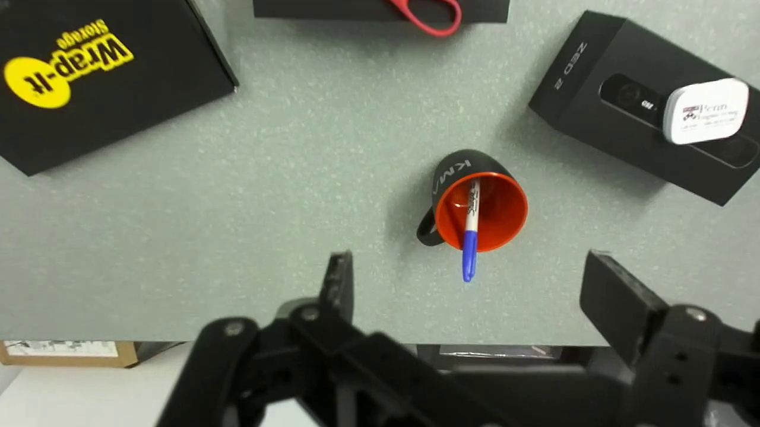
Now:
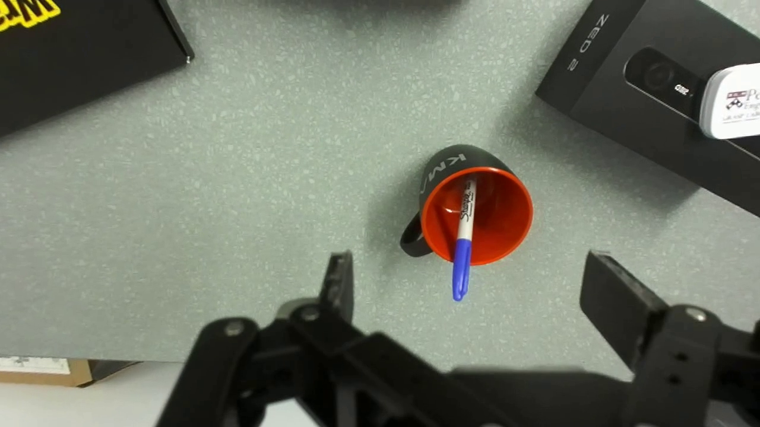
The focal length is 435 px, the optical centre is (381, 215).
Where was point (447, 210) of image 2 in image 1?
[456, 205]
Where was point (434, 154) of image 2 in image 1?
[443, 158]
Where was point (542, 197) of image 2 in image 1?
[537, 191]
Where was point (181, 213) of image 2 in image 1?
[227, 215]
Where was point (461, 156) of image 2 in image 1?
[466, 162]
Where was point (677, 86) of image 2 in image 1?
[643, 102]
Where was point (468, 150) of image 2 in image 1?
[472, 155]
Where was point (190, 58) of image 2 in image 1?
[236, 87]
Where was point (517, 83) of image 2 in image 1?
[513, 96]
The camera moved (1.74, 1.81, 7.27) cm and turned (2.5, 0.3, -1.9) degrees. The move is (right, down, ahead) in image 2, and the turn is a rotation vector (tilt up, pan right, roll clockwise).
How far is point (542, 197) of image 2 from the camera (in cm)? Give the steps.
Match in image 1: (537, 191)
Lens distortion: small
With the camera's turn undone = (537, 191) rotated by (-2.5, -0.3, 1.9) degrees = (535, 215)
Parallax in y = 215 − 197 = 18 px
Pixels from centre = 215 − 215 = 0 px
Depth = (focal length × move down − pixels from centre × move ahead) ÷ parallax = (435 × 1.81 − 0 × 7.27) ÷ 18 = (787.35 − 0) ÷ 18 = 787.35 ÷ 18 = 43.7 cm
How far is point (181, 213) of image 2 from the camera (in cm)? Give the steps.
Match in image 1: (227, 215)
Lens distortion: small
With the camera's turn undone = (227, 215) rotated by (-2.5, -0.3, 1.9) degrees = (224, 229)
Parallax in x = 224 − 181 = 43 px
Pixels from centre = 224 − 381 = -157 px
Depth = (focal length × move right − pixels from centre × move ahead) ÷ parallax = (435 × 1.74 − (-157) × 7.27) ÷ 43 = (756.9 − (-1141.39)) ÷ 43 = 1898.29 ÷ 43 = 44.1 cm
